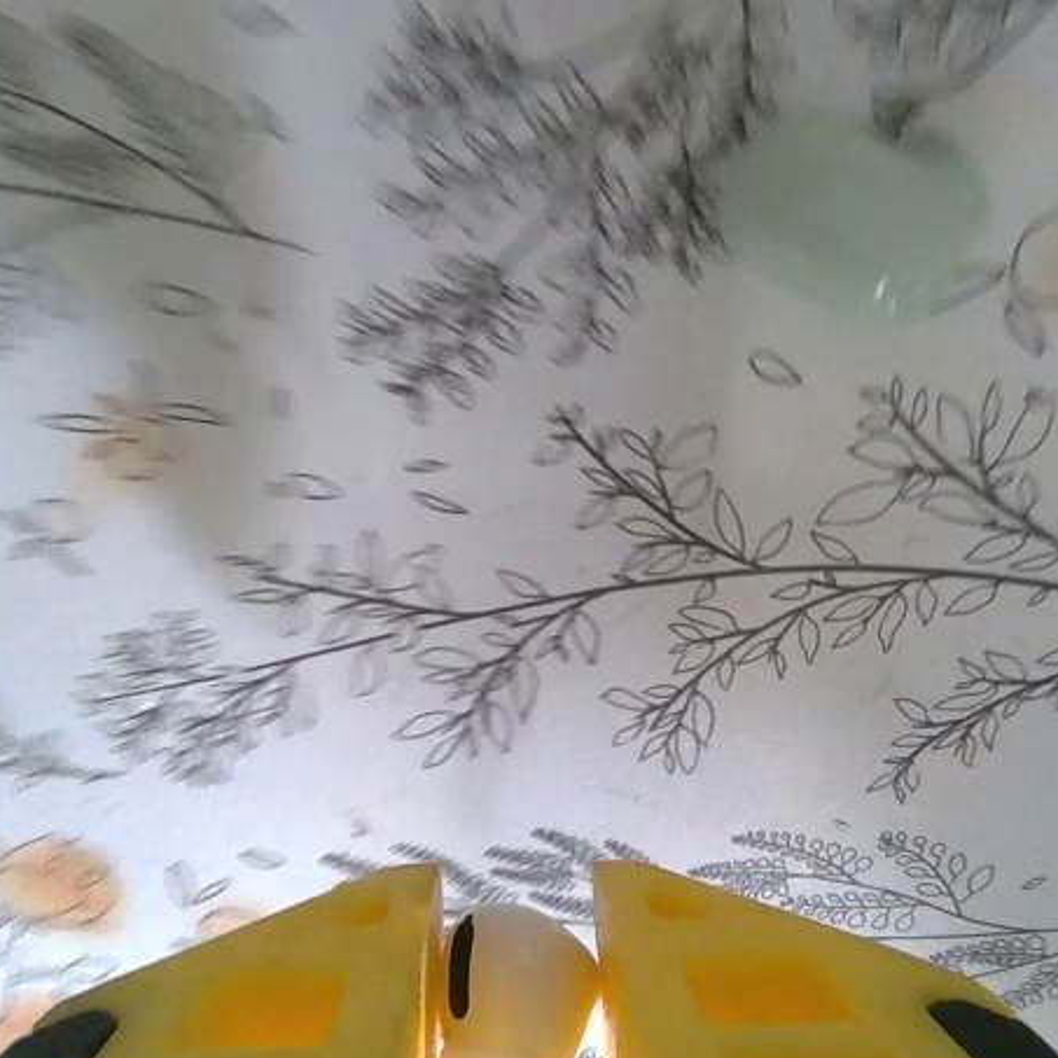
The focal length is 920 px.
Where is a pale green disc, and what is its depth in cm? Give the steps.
Location: (851, 216)
Endpoints: (729, 190), (971, 240)
Size in pixels = √((971 − 729)² + (240 − 190)²) = 247 px
Actual size ≈ 2.4 cm
Depth = focal length × actual size ÷ size in pixels = 920 × 2.4 ÷ 247 = 8.9 cm
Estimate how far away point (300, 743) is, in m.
0.115
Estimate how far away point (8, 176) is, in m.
0.089
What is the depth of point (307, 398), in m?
0.096
